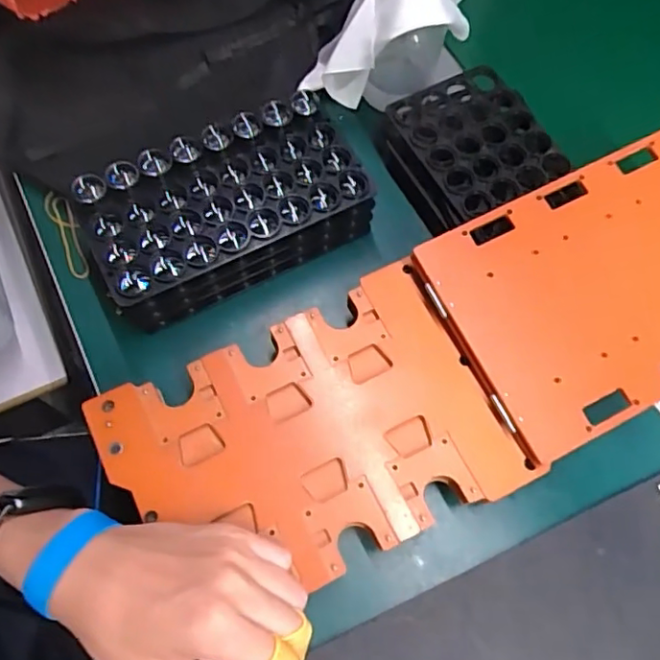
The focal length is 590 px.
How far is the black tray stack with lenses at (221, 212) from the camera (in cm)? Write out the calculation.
Opposite edges: (94, 268), (360, 162)
Real size ≈ 20.9 cm
Size in pixels = √((360 - 94)² + (268 - 162)²) = 286 px
Depth = focal length · real size / size in pixels = 590 · 20.9 / 286 = 43.1 cm
